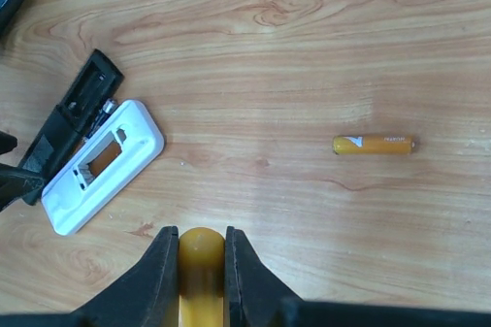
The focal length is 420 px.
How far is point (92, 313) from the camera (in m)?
0.07
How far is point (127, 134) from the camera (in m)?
0.31
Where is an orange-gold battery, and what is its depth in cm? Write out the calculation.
Position in the image: (356, 144)
Edge pixels: (333, 144), (414, 144)
Span in pixels = 414 - 333 = 81 px
True span: about 4.3 cm
Distance = focal length * true span / span in pixels = 420 * 4.3 / 81 = 22.3 cm
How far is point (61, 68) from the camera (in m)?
0.38
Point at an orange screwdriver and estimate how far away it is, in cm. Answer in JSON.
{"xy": [202, 241], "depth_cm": 13.8}
